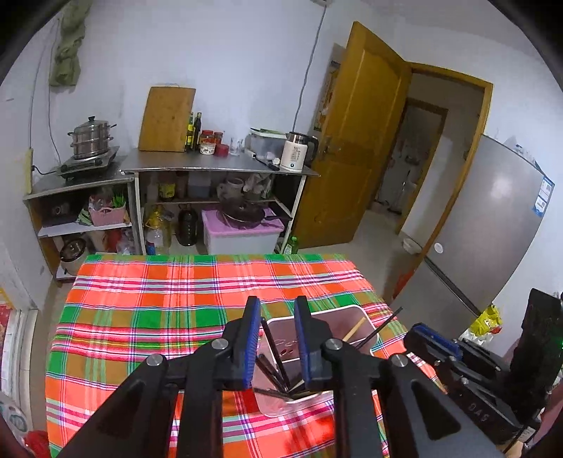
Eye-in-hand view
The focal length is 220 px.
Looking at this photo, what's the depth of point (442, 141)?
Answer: 197.7 centimeters
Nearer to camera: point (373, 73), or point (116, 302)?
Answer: point (116, 302)
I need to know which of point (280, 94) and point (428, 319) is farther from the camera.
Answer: point (280, 94)
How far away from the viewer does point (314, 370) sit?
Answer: 7.0 centimeters
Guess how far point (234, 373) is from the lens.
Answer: 6.7 centimeters
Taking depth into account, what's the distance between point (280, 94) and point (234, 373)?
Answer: 174.0 centimeters
